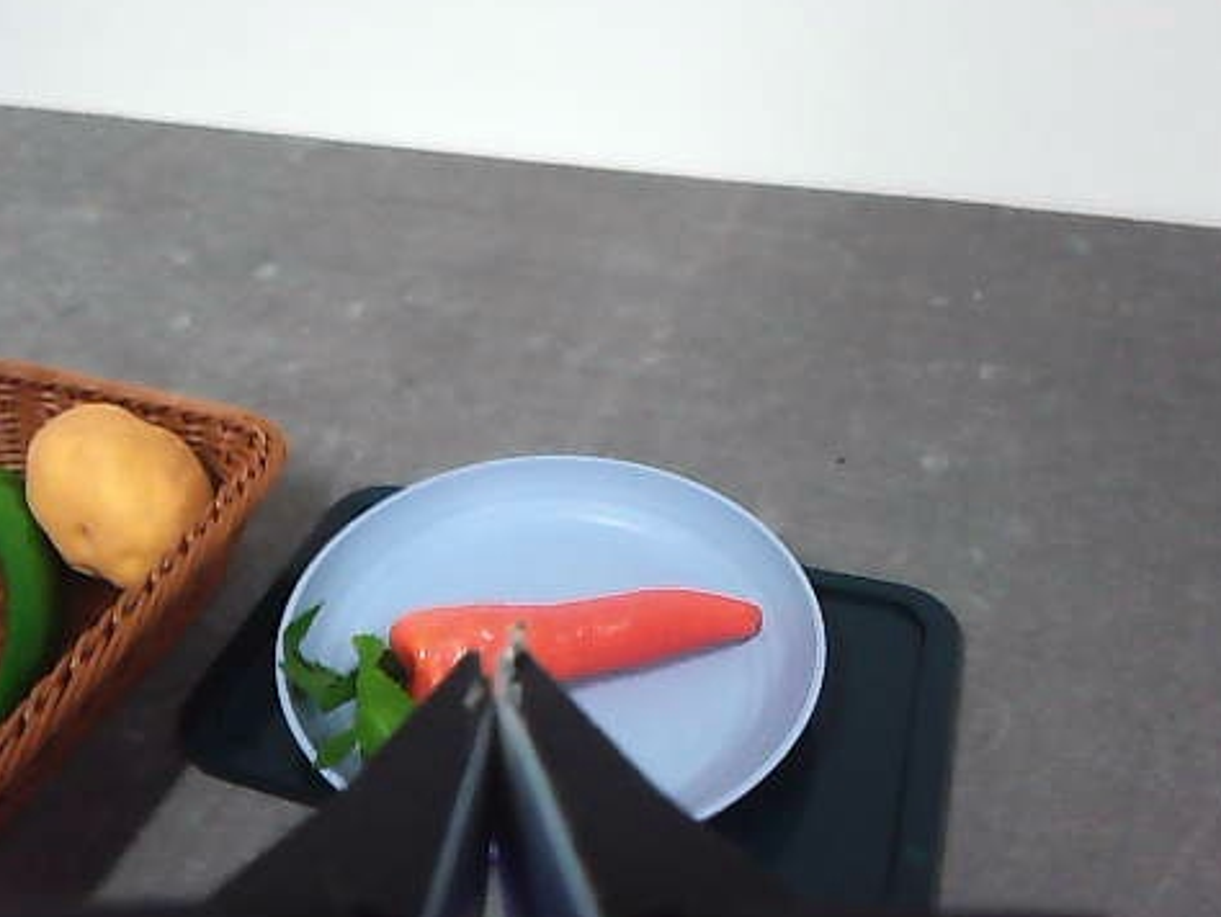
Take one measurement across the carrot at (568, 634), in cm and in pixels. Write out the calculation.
True size: about 13.7 cm
Endpoints: (397, 657), (759, 610)
Size in pixels = sqrt((759 - 397)^2 + (657 - 610)^2) = 365 px
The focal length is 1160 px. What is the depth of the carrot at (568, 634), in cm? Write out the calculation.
Depth = focal length * true size / size in pixels = 1160 * 13.7 / 365 = 43.5 cm
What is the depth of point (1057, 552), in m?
0.48
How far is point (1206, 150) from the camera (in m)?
0.66
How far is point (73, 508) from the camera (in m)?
0.44
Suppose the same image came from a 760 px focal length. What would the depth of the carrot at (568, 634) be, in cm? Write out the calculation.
Depth = focal length * true size / size in pixels = 760 * 13.7 / 365 = 28.5 cm
